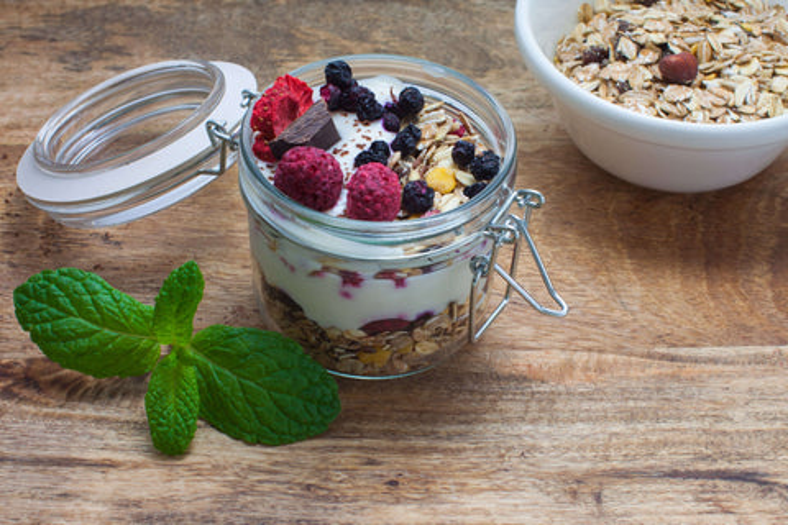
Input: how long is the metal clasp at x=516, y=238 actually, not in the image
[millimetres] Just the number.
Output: 53
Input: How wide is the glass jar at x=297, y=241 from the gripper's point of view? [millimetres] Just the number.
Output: 94
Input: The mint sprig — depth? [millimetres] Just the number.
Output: 457
